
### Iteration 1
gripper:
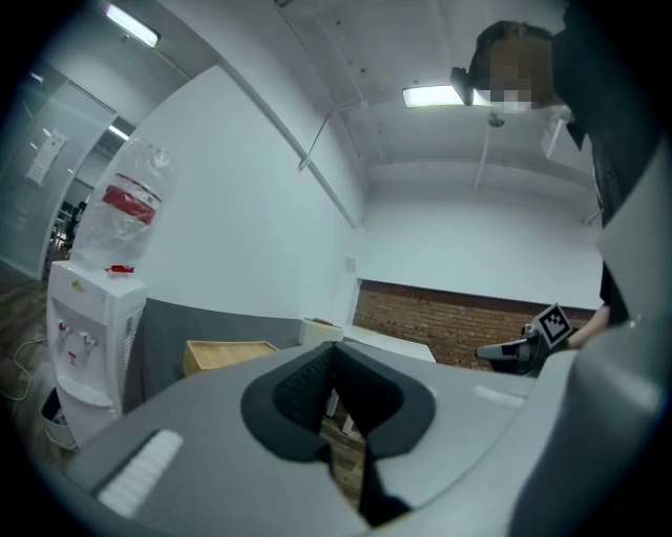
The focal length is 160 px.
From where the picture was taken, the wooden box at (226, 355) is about 0.8 ft away.
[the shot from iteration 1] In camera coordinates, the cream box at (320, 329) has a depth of 2.2 ft.

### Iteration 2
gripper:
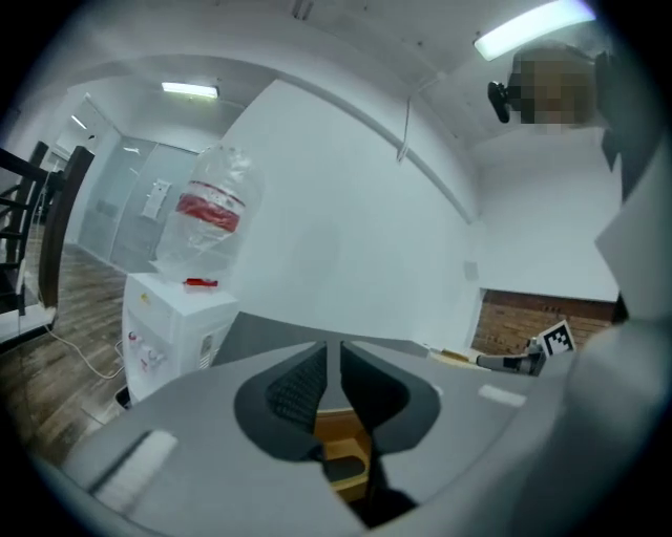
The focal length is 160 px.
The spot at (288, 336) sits 1.8 ft from the camera.

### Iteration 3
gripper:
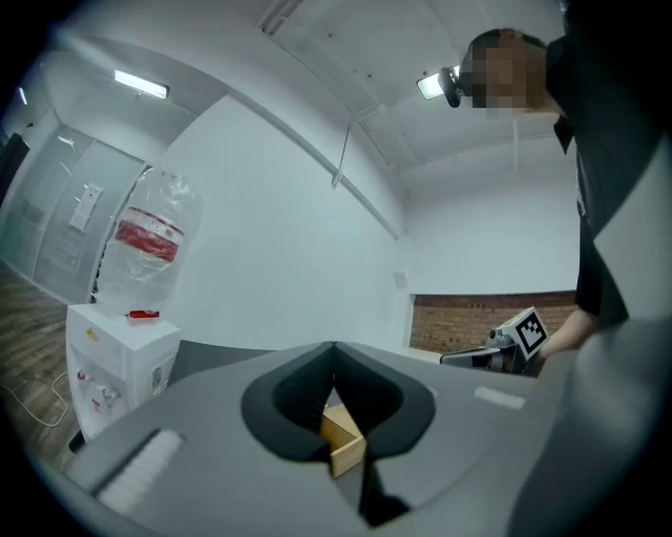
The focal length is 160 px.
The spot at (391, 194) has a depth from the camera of 5.7 ft.
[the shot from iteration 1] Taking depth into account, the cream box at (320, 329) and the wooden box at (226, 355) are 1.5 ft apart.
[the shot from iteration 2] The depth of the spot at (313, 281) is 2.4 ft.
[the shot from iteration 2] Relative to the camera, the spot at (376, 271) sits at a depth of 2.8 ft.
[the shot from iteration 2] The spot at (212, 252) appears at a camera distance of 1.2 ft.
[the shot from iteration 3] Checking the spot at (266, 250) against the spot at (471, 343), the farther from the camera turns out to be the spot at (471, 343).
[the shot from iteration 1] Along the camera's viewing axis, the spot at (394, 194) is 6.9 ft out.
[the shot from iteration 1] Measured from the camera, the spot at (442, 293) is 5.2 ft away.
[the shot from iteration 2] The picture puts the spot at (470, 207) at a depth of 4.1 ft.
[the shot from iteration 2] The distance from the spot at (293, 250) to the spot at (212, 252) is 1.2 ft.
